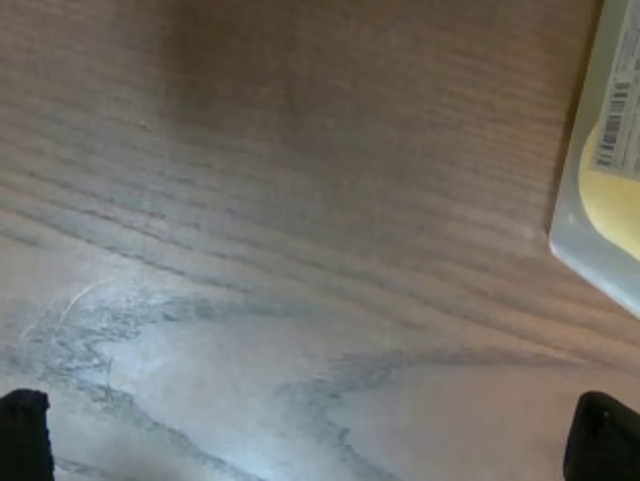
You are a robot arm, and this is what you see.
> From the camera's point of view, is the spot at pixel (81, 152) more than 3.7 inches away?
yep
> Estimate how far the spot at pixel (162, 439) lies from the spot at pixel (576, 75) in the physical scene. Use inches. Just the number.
7.7
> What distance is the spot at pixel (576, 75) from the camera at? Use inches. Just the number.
9.1
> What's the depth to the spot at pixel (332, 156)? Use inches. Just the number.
8.8
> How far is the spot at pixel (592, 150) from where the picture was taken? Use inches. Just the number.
8.5
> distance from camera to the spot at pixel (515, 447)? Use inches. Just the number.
10.2
